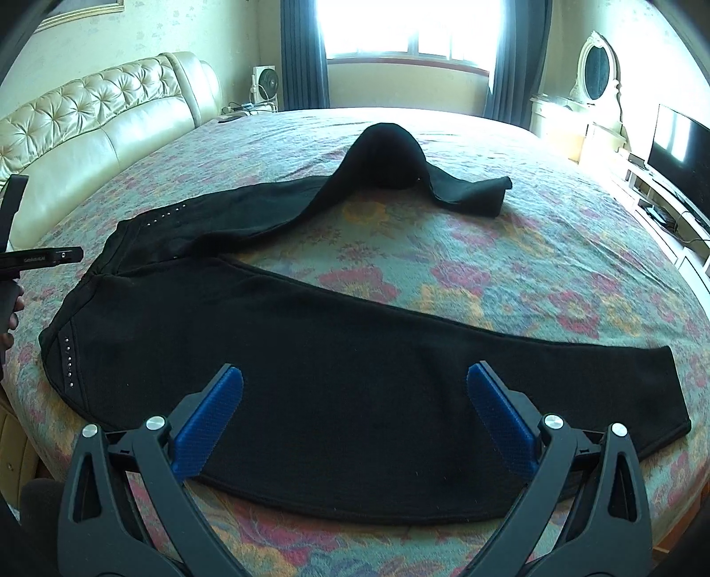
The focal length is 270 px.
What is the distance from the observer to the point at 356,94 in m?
2.483

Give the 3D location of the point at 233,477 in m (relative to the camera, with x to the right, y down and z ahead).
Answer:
(-0.084, 0.131, 0.139)

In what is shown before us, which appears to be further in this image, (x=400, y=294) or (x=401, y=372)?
(x=400, y=294)

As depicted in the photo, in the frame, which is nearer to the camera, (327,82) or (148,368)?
(148,368)

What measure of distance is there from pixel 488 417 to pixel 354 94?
323.3cm

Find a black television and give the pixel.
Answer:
[676,147]

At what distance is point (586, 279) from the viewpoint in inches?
11.04

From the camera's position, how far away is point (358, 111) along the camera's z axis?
45.90 inches

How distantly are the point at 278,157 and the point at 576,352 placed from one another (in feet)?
2.328

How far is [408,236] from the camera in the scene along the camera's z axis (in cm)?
34.8

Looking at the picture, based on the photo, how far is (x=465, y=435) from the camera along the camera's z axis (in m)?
0.161

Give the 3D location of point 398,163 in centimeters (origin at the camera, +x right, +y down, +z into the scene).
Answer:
(7.1, -19.9, 40.6)

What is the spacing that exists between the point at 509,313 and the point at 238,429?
272mm

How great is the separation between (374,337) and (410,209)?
24.8 centimetres

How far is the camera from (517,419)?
0.068 meters

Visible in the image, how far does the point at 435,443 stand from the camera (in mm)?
160

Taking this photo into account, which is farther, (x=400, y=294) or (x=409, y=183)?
(x=409, y=183)

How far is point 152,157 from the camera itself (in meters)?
0.854

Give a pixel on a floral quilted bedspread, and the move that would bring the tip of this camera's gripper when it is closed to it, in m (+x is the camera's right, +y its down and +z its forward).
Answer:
[466, 275], offset (0.127, -0.048, 0.165)
